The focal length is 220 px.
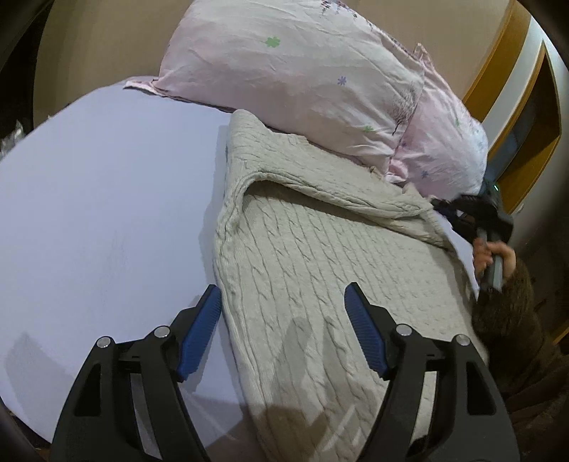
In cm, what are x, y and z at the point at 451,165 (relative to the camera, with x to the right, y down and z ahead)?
(43.1, -16.6, 43.7)

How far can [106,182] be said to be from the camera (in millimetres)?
114

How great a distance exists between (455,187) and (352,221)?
1.613 ft

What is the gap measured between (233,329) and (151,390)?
6.0cm

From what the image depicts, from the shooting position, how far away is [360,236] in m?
0.209

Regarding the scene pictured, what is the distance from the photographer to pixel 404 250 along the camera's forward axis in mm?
235

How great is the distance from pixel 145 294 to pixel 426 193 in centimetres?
61.8

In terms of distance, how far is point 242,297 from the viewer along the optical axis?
4.44 inches

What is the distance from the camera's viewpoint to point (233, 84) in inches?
10.27

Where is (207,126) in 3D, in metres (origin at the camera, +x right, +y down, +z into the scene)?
(-0.093, -0.121, 0.226)

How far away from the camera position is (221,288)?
0.361ft

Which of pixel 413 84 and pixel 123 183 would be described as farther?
pixel 413 84

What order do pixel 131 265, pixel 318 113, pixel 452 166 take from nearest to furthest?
pixel 131 265, pixel 318 113, pixel 452 166

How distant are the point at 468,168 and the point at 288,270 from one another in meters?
0.615

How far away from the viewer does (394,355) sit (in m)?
0.062

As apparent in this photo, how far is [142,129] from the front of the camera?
171mm

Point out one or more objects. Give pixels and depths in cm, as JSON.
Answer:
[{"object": "lavender sheet", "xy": [100, 213], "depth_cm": 10.0}]

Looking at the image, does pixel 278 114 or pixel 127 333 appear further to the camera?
pixel 278 114
